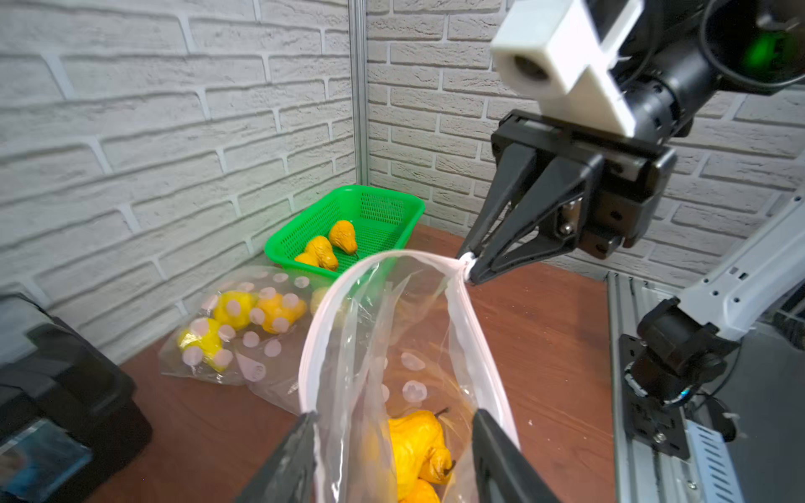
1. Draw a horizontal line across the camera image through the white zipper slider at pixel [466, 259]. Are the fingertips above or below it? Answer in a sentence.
In the camera image, the fingertips are below the white zipper slider at pixel [466, 259].
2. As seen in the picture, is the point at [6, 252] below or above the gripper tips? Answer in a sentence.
In the picture, the point at [6, 252] is above the gripper tips.
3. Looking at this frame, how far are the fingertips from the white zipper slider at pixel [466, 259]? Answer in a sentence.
The straight-line distance between the gripper tips and the white zipper slider at pixel [466, 259] is 10.0 cm.
